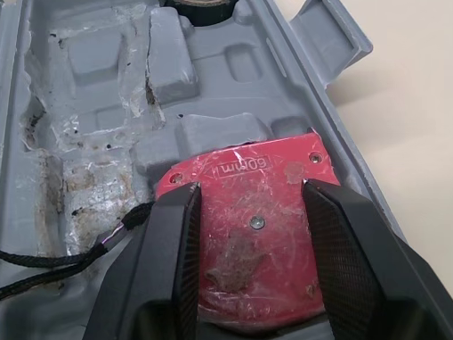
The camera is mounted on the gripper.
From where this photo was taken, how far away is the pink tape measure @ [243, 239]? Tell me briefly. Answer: Roughly 10.0 centimeters.
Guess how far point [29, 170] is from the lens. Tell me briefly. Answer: Around 12.6 centimeters.
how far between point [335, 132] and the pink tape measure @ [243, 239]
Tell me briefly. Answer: About 5.2 centimeters, straight-line.
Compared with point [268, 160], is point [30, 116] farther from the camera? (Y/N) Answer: Y
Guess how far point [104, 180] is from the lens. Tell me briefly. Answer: Looks like 13.0 centimeters.
